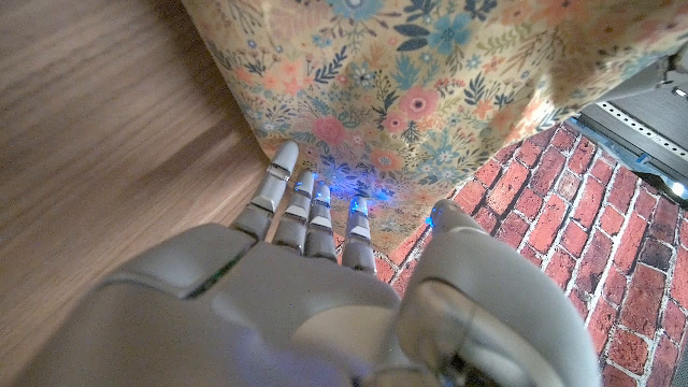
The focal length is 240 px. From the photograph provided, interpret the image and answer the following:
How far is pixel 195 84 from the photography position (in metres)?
0.15

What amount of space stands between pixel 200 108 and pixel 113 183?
0.220 ft

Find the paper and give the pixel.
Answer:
[409,74]

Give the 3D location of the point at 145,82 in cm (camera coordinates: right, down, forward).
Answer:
(-10.9, -6.0, 12.9)

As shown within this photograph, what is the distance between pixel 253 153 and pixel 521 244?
68.7 cm

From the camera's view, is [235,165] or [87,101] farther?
[235,165]

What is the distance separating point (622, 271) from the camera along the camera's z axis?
626 mm

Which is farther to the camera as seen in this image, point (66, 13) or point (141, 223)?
point (141, 223)

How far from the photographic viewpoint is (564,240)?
0.64m

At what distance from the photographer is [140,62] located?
0.401 ft

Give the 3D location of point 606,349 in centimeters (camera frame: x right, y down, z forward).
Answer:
(60.3, 32.0, 55.8)

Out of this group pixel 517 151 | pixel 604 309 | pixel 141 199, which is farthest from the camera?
pixel 517 151

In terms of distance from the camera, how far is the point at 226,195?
0.24 meters

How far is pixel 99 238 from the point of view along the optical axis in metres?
0.16

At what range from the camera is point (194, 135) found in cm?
17.1

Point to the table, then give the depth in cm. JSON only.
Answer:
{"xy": [97, 118], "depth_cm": 12.2}

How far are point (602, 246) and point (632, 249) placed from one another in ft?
0.29

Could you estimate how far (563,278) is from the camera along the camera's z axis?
601 mm

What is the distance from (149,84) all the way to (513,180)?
810 mm
